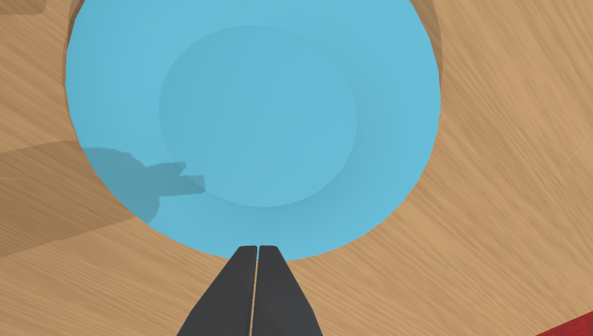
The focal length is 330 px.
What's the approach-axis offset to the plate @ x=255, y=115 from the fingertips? 9.4 cm
